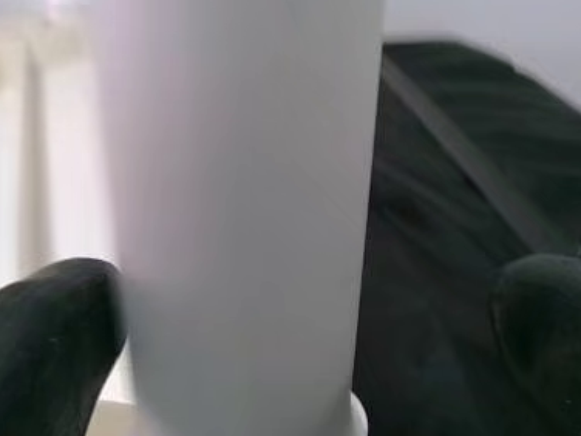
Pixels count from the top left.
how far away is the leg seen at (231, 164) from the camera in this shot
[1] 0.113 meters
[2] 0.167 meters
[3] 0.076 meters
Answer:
[3] 0.076 meters
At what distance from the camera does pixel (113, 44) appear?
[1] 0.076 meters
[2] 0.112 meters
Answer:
[1] 0.076 meters
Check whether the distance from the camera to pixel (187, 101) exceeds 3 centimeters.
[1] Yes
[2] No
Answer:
[1] Yes
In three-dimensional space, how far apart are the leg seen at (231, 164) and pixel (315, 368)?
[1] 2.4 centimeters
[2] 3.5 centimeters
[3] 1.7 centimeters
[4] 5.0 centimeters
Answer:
[2] 3.5 centimeters
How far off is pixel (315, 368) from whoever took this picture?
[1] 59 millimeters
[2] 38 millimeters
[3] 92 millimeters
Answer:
[3] 92 millimeters
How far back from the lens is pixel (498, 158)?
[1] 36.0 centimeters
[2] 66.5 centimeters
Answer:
[1] 36.0 centimeters
